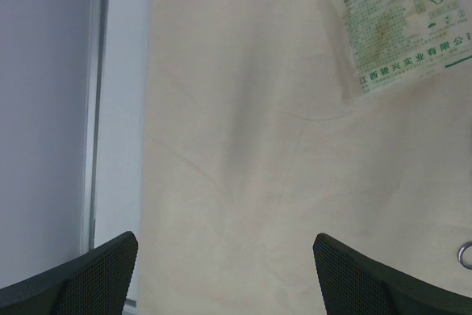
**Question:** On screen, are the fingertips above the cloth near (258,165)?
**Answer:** nope

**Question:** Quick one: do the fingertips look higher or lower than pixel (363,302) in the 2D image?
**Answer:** higher

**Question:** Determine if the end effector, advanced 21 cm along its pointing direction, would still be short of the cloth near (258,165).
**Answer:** nope

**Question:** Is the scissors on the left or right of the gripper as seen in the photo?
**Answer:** right

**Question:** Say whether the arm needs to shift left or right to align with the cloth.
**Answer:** right

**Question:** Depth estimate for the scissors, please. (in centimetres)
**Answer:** 28 cm

